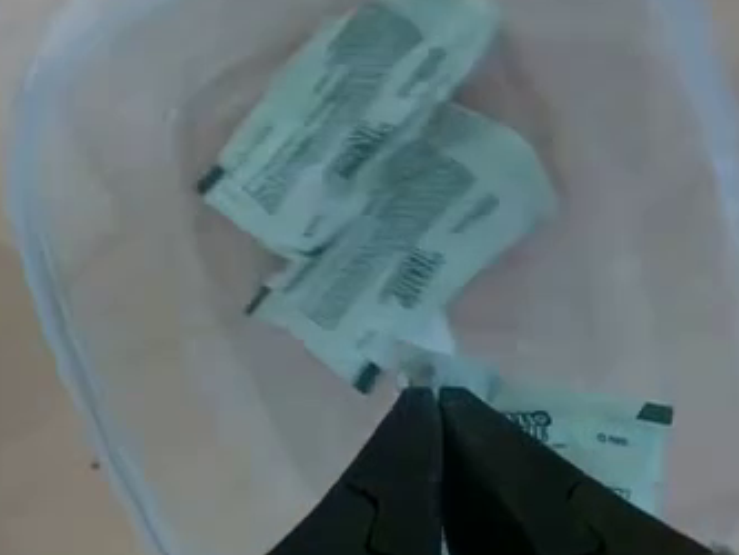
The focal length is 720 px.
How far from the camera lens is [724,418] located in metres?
0.159

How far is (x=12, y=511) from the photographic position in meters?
0.158

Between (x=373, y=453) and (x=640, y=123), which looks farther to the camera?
(x=640, y=123)

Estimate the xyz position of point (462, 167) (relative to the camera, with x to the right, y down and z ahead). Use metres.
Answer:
(0.016, -0.019, 0.128)

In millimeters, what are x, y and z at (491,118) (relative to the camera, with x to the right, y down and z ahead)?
(22, -29, 130)

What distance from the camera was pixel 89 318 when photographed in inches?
5.59

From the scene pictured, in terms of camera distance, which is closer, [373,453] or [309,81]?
[373,453]

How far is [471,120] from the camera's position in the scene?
12.6 cm

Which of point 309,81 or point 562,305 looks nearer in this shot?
point 309,81

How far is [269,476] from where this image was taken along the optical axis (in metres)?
0.157

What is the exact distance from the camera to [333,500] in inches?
2.76

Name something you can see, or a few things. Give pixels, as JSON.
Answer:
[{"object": "white sachet", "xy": [591, 436]}]

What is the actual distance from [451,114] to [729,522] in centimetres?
12.0

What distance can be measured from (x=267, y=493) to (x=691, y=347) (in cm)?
9.7

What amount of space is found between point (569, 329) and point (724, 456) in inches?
2.04

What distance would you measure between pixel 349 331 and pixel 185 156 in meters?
0.045

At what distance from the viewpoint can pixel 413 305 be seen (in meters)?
0.137

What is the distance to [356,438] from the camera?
154mm
